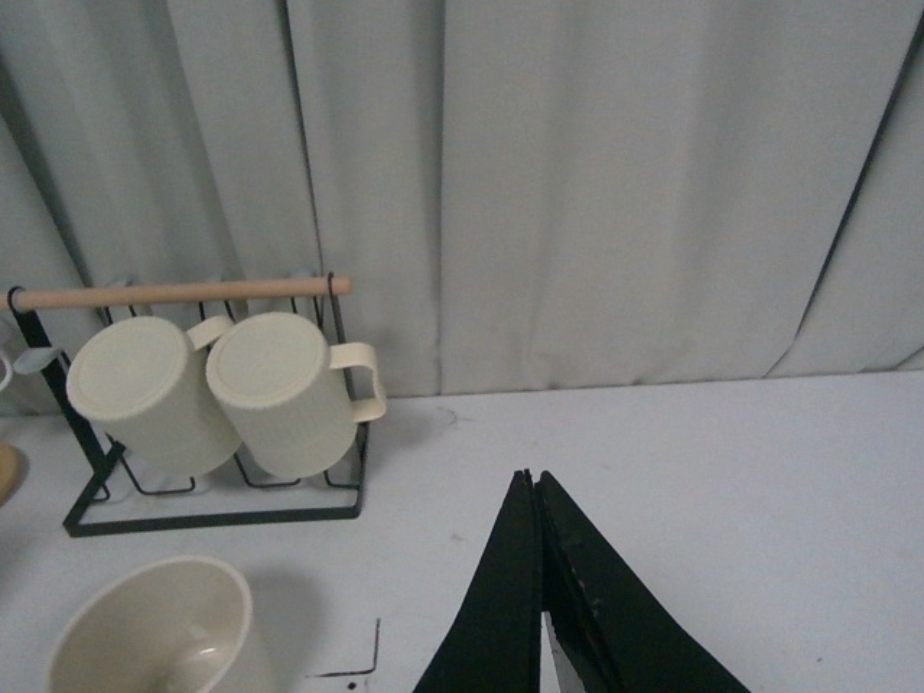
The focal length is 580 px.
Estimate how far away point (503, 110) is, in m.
0.393
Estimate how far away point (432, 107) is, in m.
0.397
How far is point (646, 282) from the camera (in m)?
0.498
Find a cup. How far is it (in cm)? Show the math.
Pixel: (152, 628)
Opposite edges: (70, 624), (253, 624)
Apparent size = 253 - 70 = 183 px
Real size ~ 9.2 cm
Distance from the camera = focal length * real size / apparent size = 580 * 9.2 / 183 = 29.2 cm
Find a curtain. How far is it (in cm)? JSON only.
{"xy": [621, 189], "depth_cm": 44.1}
